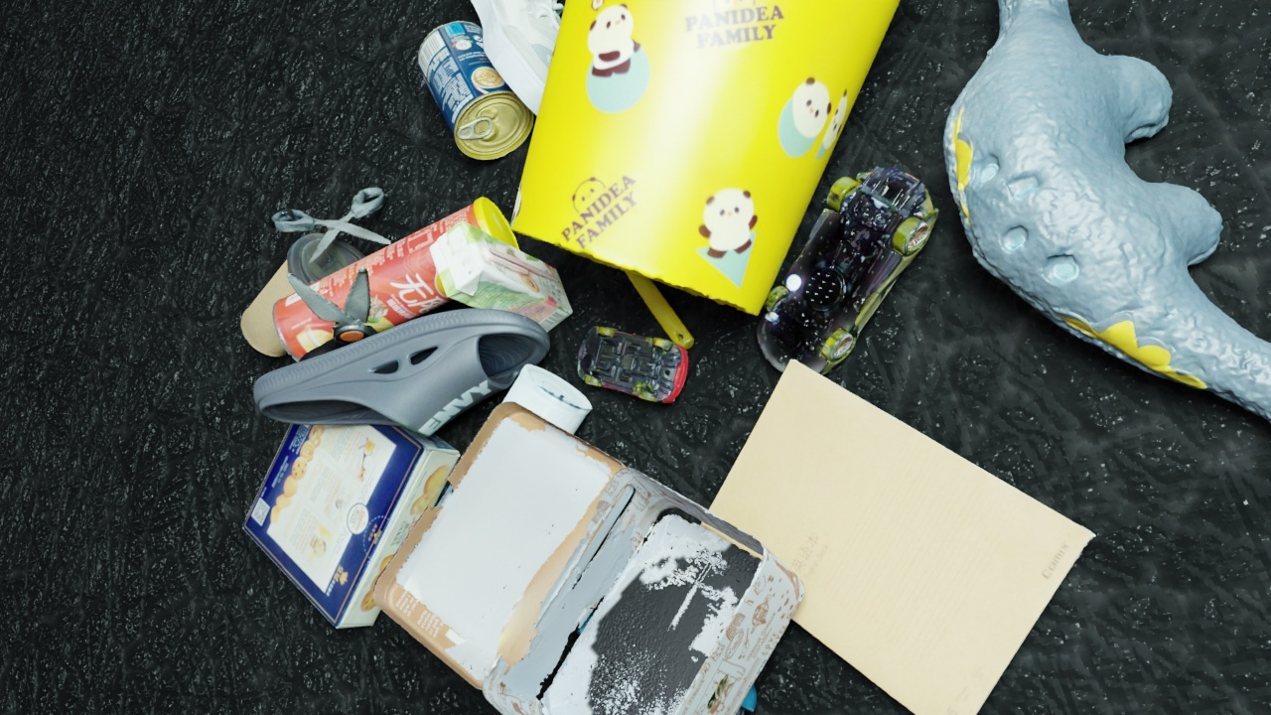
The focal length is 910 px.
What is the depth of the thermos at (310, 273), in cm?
91.0
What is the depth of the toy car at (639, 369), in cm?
71.2
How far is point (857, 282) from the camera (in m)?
0.605
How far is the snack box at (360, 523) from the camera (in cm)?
84.7
